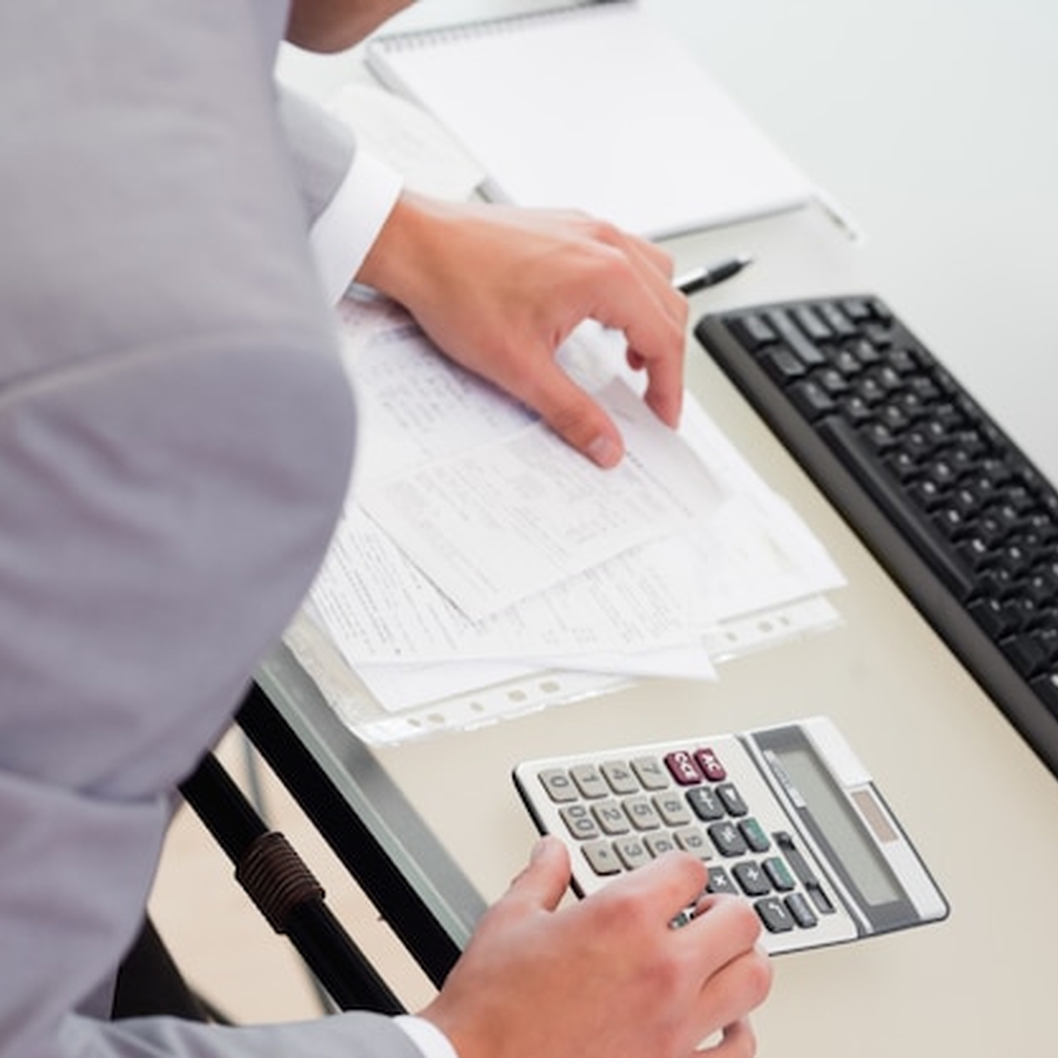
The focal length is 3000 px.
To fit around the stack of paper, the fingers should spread 0.22 meters.
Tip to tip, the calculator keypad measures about 0.14 meters.
